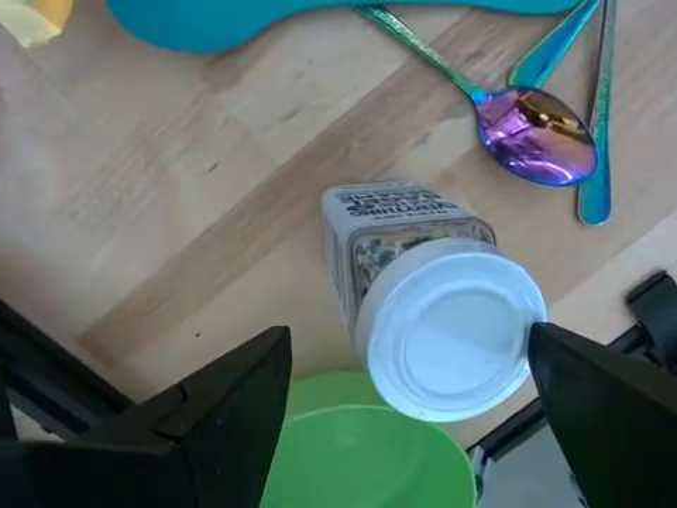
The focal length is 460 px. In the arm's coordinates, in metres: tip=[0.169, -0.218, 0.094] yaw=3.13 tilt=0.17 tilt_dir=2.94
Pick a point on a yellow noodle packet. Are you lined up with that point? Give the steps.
Yellow noodle packet: pixel (45, 21)
Where the gripper would land: (407, 338)
Offset right in the picture ≈ -0.091 m
Offset up in the picture ≈ 0.074 m
Picture right, in the arm's axes = (cos(yaw), sin(yaw)) = (cos(3.13), sin(3.13)) = (-1.000, 0.012)
Picture up, in the arm's axes = (-sin(yaw), cos(yaw)) = (-0.012, -1.000)
Move = offset right * picture right + offset up * picture up = -0.091 * (-1.000, 0.012) + 0.074 * (-0.012, -1.000) = (0.090, -0.075) m
Goal = tip + move = (0.169, -0.218) + (0.090, -0.075) = (0.259, -0.293) m
Distance to move = sqrt(0.090^2 + (-0.075)^2) = 0.117 m
Lined up (within 0.02 m)? 0.117 >= 0.02, so no
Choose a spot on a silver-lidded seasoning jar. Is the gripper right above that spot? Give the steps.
Silver-lidded seasoning jar: pixel (384, 216)
Where the gripper would land: (407, 338)
Offset right in the picture ≈ 0.002 m
Offset up in the picture ≈ 0.020 m
Picture right, in the arm's axes = (cos(yaw), sin(yaw)) = (cos(3.13), sin(3.13)) = (-1.000, 0.012)
Picture up, in the arm's axes = (-sin(yaw), cos(yaw)) = (-0.012, -1.000)
Move = offset right * picture right + offset up * picture up = 0.002 * (-1.000, 0.012) + 0.020 * (-0.012, -1.000) = (-0.002, -0.020) m
Goal = tip + move = (0.169, -0.218) + (-0.002, -0.020) = (0.167, -0.238) m
Distance to move = sqrt((-0.002)^2 + (-0.020)^2) = 0.02010 m
Lined up (within 0.02 m)? 0.02010 >= 0.02, so no
